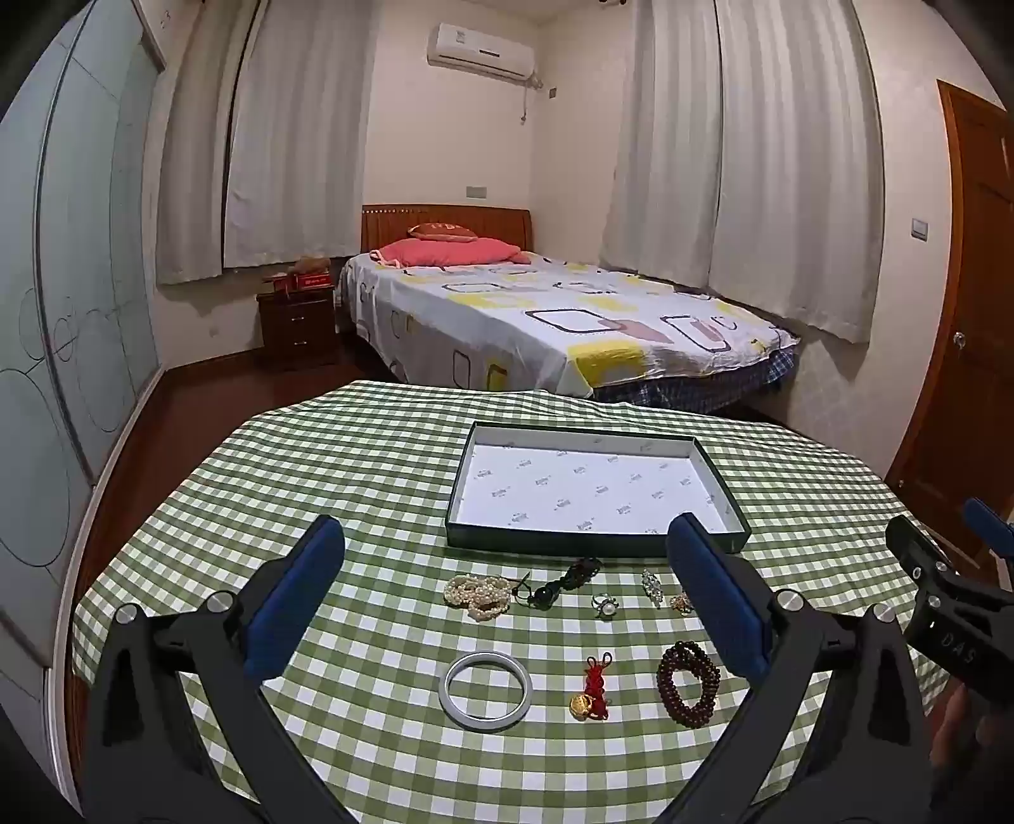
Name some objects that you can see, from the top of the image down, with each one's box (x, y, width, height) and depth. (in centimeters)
- bed: [341, 205, 458, 208], 91.6 cm
- red pillow: [408, 222, 69, 21], 224.2 cm
- red pillow: [370, 238, 160, 29], 210.6 cm
- wooden nightstand: [257, 286, 82, 82], 198.5 cm
- bed: [71, 382, 845, 442], 28.4 cm
- black cord necklace: [512, 558, 89, 52], 34.4 cm
- silver brooch: [642, 569, 22, 39], 33.5 cm
- pearl bracelet: [444, 576, 68, 45], 30.7 cm
- dark red bead bracelet: [657, 641, 64, 88], 25.9 cm
- silver ring: [438, 652, 95, 80], 26.0 cm
- red cord gold pendant: [570, 652, 43, 68], 22.2 cm

